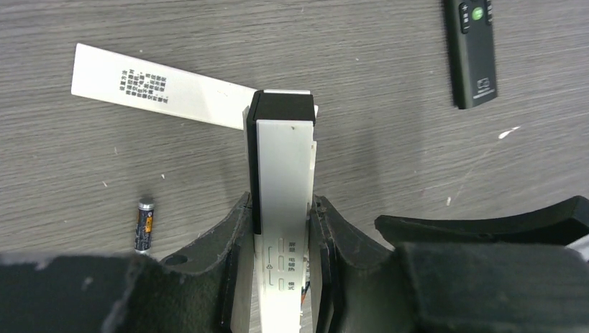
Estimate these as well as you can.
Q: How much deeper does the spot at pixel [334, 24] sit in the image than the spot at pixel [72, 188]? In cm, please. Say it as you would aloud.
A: three centimetres
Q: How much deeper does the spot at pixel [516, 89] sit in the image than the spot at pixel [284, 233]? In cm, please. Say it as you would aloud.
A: seventeen centimetres
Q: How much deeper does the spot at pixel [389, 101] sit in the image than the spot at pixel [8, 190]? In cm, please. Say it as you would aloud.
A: seven centimetres
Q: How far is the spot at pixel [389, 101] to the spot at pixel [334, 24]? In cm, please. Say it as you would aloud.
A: seven centimetres
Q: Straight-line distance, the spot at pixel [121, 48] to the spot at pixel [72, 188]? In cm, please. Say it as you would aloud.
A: nine centimetres
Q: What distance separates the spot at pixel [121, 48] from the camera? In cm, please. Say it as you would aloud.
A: eighteen centimetres
